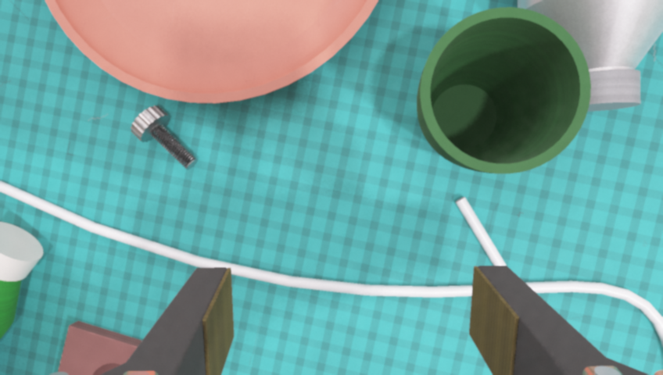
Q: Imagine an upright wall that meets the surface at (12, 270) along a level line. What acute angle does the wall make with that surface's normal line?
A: 58 deg
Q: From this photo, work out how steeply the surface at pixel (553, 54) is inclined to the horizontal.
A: 89 deg
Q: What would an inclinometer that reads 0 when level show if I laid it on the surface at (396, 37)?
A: 0 deg
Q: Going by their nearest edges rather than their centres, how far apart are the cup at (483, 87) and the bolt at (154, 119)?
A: 11 cm
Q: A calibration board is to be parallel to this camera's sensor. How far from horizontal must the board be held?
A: 6 deg
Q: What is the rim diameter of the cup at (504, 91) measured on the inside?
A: 5 cm
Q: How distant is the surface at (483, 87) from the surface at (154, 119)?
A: 16 cm
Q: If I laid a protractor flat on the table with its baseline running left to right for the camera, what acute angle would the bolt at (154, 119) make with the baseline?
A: 44 deg
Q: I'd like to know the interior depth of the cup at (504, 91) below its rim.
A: 8 cm
